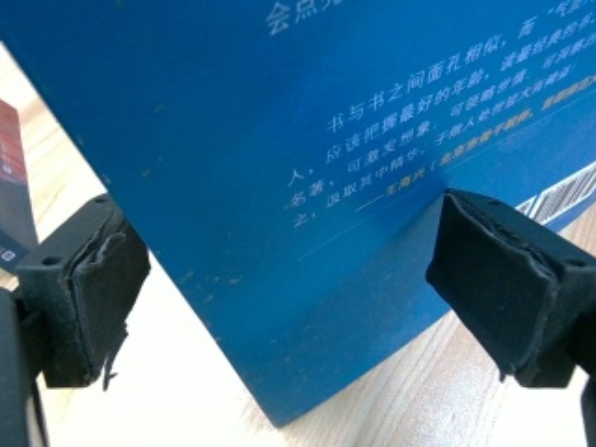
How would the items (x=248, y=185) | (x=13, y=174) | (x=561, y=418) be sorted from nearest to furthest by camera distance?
(x=248, y=185)
(x=561, y=418)
(x=13, y=174)

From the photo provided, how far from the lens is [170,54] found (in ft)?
0.158

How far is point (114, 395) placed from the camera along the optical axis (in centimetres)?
15.5

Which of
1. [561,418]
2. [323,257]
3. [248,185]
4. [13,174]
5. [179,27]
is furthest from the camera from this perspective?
[13,174]

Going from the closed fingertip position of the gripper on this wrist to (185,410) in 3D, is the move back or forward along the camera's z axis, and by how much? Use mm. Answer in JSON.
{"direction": "forward", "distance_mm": 37}

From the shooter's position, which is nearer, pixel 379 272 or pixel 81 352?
pixel 81 352

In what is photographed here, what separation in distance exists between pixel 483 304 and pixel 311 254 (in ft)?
0.117

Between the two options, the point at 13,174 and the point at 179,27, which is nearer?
the point at 179,27

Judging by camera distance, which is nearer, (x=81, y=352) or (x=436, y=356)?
(x=81, y=352)

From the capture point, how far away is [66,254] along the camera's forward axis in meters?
0.067

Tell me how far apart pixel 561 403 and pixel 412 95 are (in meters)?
0.123

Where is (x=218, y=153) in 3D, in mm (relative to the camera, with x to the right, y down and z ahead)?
(-12, -11, 60)

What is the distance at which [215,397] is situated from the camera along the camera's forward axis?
0.495 ft

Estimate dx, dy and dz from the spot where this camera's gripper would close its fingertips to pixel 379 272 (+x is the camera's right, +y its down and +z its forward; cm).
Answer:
(2.1, 1.1, -0.3)

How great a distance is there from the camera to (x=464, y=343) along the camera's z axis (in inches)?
6.08

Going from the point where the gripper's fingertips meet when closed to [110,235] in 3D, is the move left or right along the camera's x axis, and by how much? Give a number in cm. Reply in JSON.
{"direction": "left", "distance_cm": 3.8}

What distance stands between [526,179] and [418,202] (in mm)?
55

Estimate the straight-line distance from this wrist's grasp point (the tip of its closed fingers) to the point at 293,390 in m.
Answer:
0.052

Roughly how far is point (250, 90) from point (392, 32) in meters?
0.025

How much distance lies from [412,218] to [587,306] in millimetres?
34

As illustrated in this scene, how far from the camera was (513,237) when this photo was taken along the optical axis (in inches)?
3.09

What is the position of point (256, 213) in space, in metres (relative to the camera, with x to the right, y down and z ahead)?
(-0.008, -0.002, 0.072)

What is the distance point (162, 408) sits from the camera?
5.92 inches

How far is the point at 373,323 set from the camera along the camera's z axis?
12.7cm

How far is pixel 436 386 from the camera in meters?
0.146

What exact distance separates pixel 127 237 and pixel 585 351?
0.282 feet

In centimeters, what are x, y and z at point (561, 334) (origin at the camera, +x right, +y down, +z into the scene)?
(4.5, 1.9, 7.3)
